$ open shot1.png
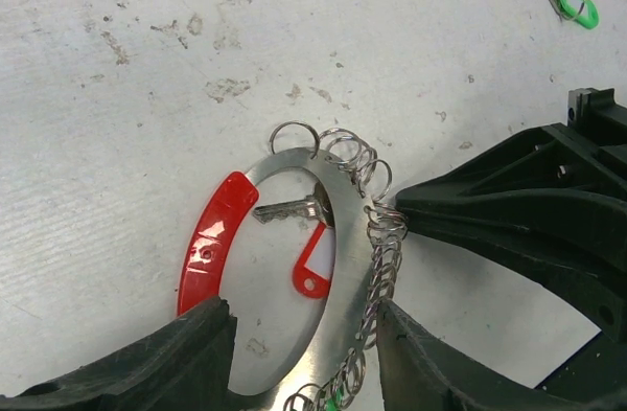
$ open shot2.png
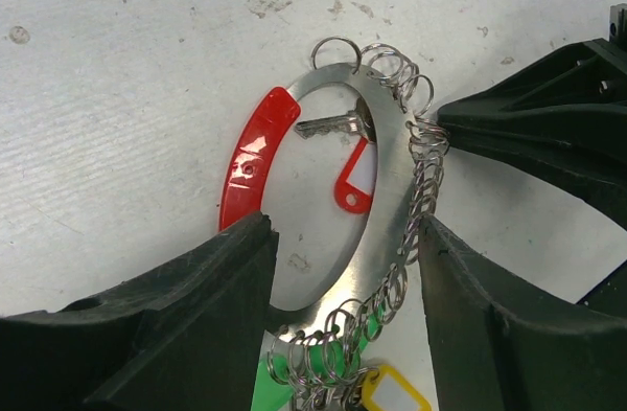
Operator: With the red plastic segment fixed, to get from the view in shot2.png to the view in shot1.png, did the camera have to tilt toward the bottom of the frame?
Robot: no
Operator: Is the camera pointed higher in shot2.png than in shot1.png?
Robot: no
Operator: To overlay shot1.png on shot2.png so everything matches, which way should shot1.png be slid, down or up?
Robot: up
